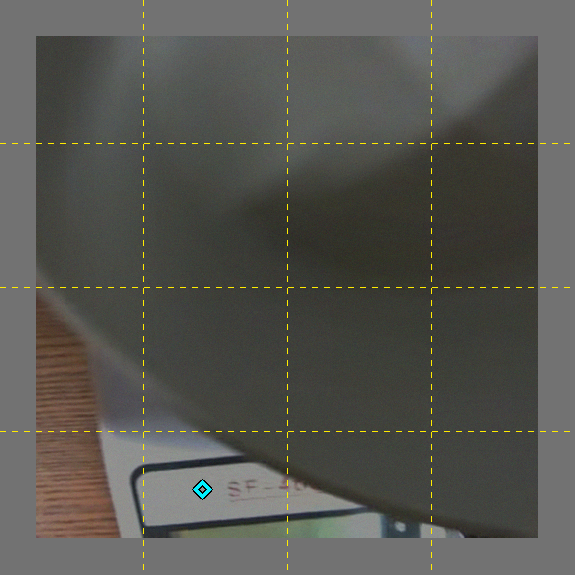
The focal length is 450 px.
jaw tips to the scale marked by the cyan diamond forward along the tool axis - 6 millimetres
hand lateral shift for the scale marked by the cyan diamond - left: 9 millimetres
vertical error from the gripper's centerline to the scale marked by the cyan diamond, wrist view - down: 20 millimetres
